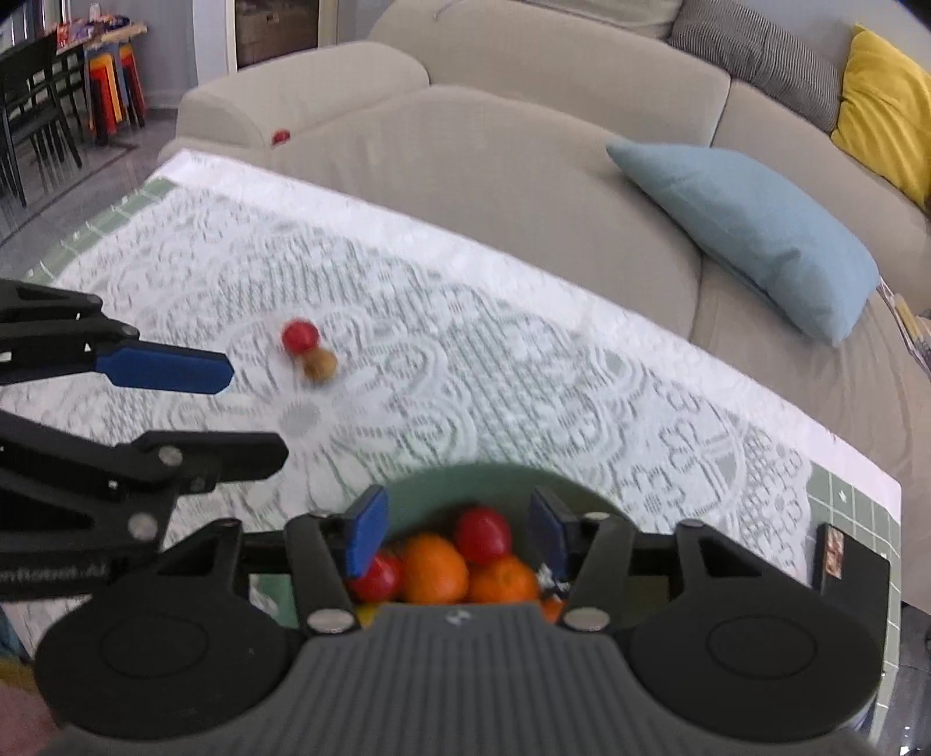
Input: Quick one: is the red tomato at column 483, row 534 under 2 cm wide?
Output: Nope
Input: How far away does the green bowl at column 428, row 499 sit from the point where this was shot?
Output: 22.9 cm
